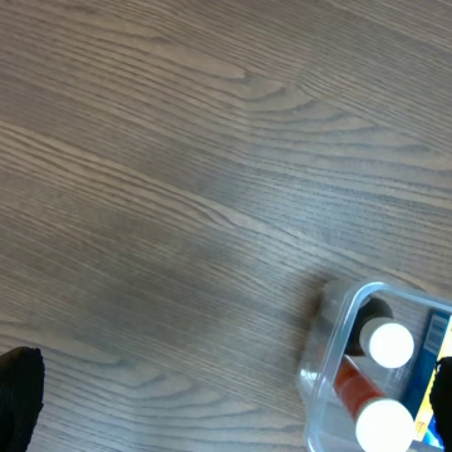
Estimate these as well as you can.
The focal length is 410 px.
gap fingertips the white cap located at (383, 422):
18.5 centimetres.
the smaller dark bottle located at (381, 339) offset from the fingertips along pointing direction:
13.2 centimetres.
the smaller dark bottle located at (381, 339) lateral side relative to the gripper:
Right.
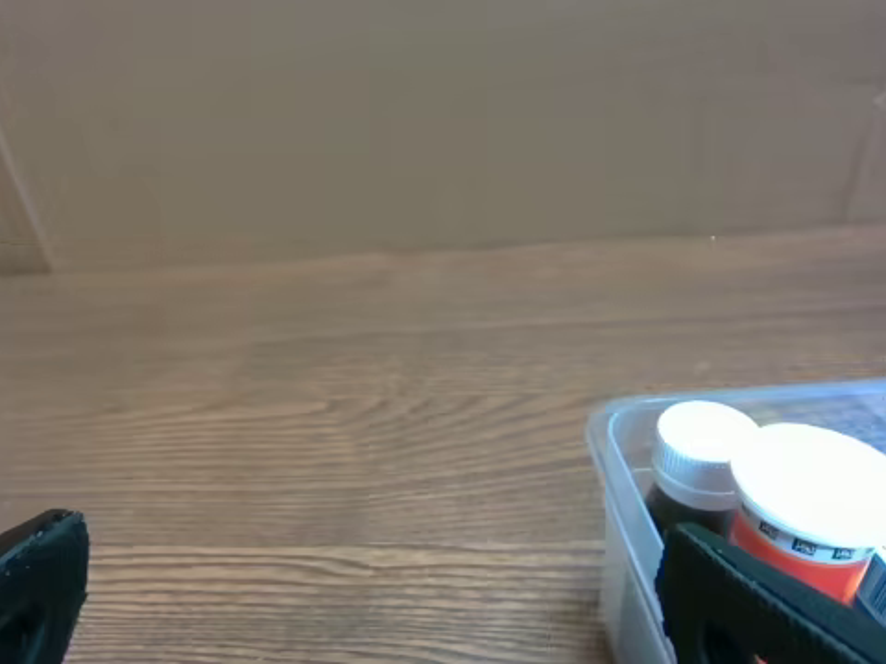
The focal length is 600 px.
gap fingertips the smaller dark bottle located at (704, 430):
13.5 centimetres.
